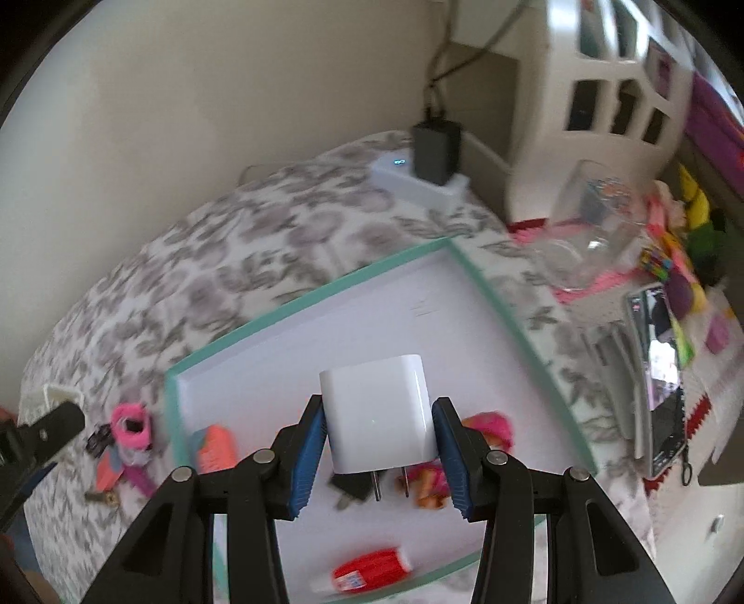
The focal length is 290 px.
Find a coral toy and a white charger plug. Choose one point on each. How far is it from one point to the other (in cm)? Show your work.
Coral toy: pixel (216, 446), depth ≈ 18.9 cm
White charger plug: pixel (379, 414), depth ≈ 10.5 cm
Gap in the image plane ≈ 14.3 cm
Depth gap = 18.9 - 10.5 = 8.4 cm
Distance = sqrt(gap in the image plane^2 + depth gap^2) = sqrt(14.3^2 + 8.4^2) = 16.6 cm
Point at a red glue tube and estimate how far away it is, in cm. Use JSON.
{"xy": [368, 569], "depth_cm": 14.0}
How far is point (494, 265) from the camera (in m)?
0.26
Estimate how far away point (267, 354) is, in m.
0.24
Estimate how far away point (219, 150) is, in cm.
34.7
